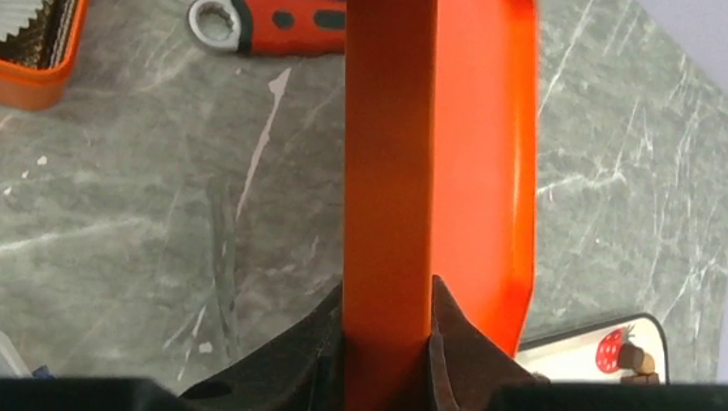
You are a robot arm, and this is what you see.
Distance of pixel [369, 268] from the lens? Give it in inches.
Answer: 3.9 inches
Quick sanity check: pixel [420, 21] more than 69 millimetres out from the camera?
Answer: Yes
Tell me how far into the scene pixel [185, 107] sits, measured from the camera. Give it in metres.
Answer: 0.329 metres
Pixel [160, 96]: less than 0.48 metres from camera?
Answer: Yes
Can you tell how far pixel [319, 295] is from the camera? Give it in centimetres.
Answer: 11.8 centimetres
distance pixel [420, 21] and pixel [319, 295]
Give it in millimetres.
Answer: 58 millimetres
